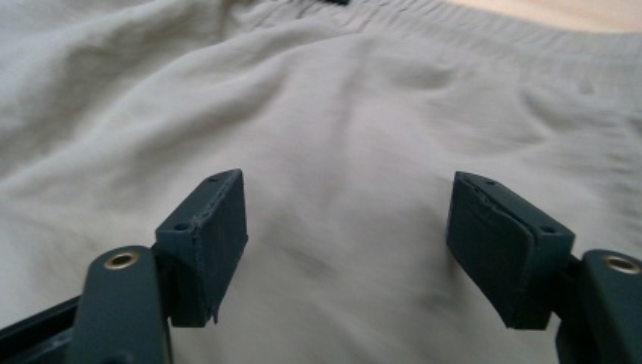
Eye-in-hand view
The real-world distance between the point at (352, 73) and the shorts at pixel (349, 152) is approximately 0.051 m.
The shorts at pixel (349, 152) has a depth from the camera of 0.132 m.
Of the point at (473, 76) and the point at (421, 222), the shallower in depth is the point at (421, 222).
